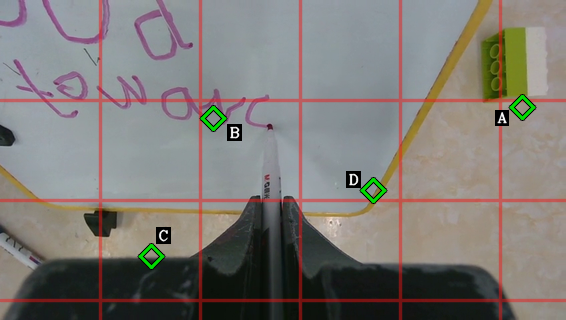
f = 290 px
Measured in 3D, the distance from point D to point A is two hundred millimetres.
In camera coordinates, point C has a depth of two hundred eighty-six millimetres.
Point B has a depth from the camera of one hundred seventy-seven millimetres.
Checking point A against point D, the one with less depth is point D.
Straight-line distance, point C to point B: one hundred eighty-five millimetres.
